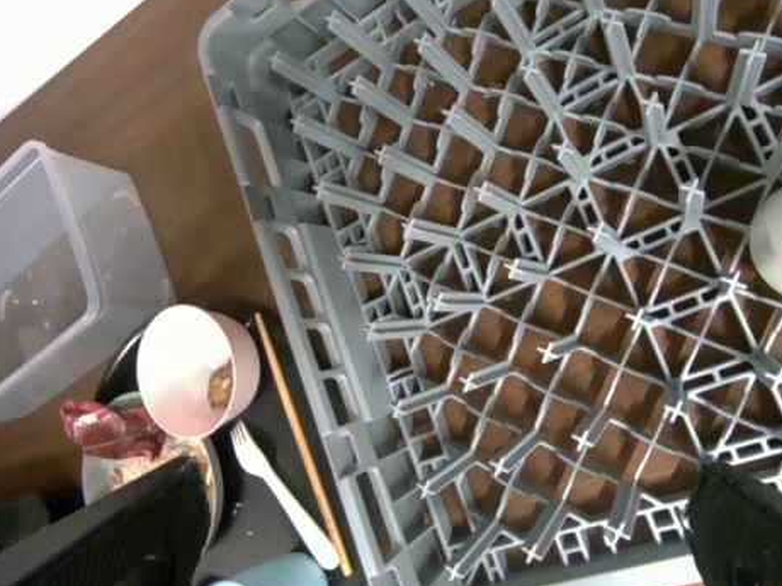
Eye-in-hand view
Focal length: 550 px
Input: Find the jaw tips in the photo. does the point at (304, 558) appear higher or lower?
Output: The point at (304, 558) is lower in the photo.
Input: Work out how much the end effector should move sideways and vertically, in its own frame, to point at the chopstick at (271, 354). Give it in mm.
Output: Shift 159 mm left and 183 mm down.
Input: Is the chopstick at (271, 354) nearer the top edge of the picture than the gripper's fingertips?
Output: Yes.
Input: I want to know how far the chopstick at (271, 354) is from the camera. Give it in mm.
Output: Roughly 484 mm.
